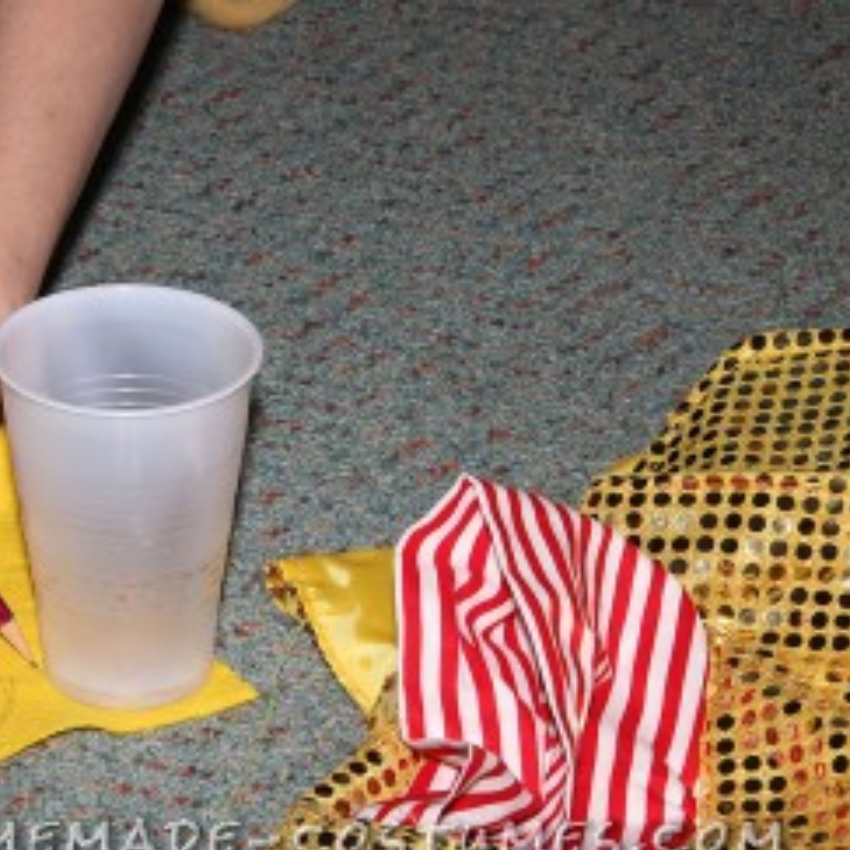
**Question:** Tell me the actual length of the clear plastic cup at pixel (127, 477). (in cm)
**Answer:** It measures roughly 12.5 cm.

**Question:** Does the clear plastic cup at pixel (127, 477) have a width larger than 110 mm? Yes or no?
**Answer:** No

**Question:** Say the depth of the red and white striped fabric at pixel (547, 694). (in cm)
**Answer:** 99.5 cm or so.

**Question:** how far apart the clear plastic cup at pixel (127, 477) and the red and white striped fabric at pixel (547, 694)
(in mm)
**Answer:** Roughly 136 mm in a straight line.

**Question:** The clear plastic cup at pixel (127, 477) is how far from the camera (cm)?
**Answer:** The camera is 98.9 cm from the clear plastic cup at pixel (127, 477).

